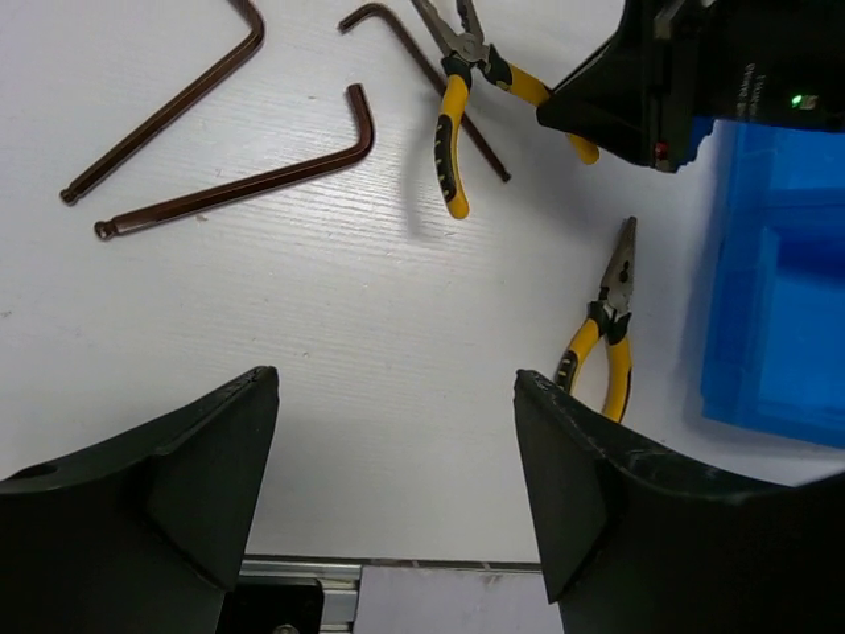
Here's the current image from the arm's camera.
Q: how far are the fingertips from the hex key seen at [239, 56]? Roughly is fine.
257 mm away.
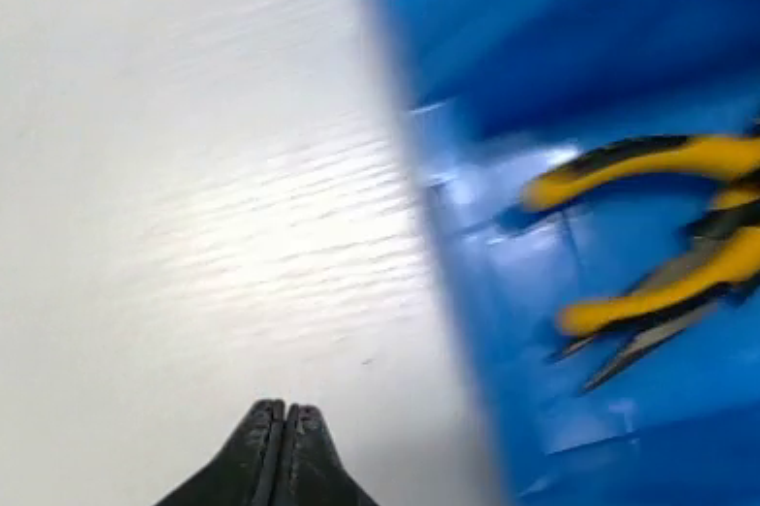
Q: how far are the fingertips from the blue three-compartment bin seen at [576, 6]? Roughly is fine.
138 mm away.
